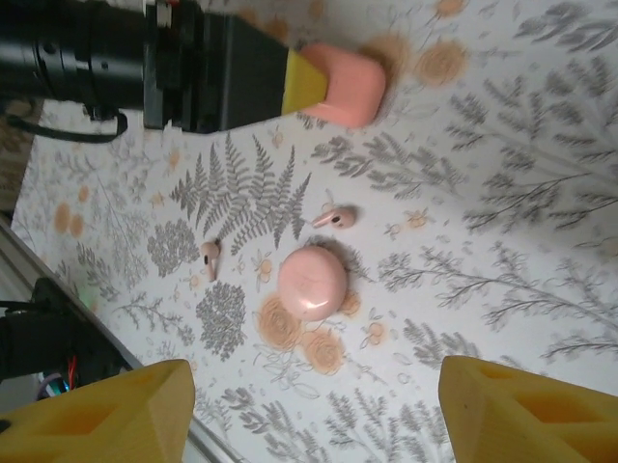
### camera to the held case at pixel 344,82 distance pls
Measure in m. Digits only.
0.237

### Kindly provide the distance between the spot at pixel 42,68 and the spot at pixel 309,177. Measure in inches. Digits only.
6.6

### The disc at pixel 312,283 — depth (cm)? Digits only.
24.2

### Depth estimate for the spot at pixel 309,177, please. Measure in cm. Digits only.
27.5

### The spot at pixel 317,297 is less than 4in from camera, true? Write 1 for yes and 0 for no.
0

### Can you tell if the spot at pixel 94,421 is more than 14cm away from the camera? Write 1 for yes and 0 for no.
0

